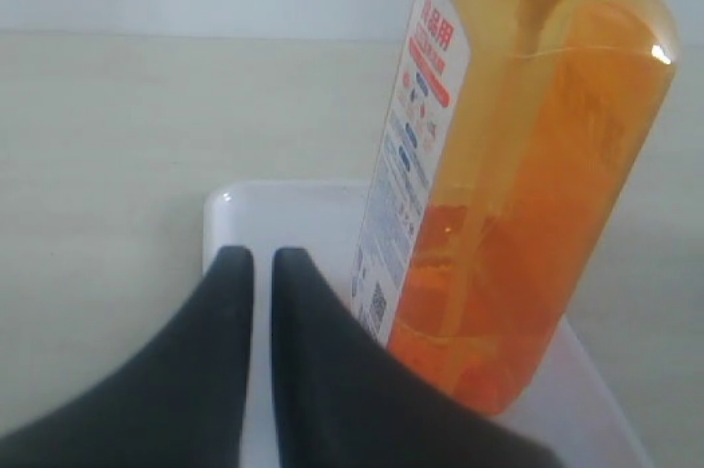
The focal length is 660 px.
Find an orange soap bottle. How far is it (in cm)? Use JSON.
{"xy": [529, 186], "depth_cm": 24.6}
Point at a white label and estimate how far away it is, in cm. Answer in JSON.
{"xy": [410, 145], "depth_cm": 27.5}
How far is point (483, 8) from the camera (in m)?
0.23
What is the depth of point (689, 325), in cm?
36.8
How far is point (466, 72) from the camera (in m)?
0.23
